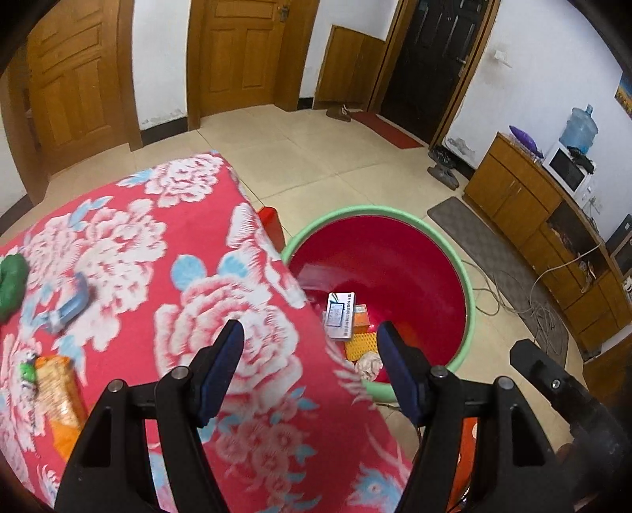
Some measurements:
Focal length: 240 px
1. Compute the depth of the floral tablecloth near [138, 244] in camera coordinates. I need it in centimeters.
About 19.9 centimeters
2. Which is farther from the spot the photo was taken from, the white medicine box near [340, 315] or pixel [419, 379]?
The white medicine box near [340, 315]
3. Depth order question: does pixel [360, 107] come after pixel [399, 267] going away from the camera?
Yes
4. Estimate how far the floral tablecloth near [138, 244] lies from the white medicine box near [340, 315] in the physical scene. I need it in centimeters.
About 34.4 centimeters
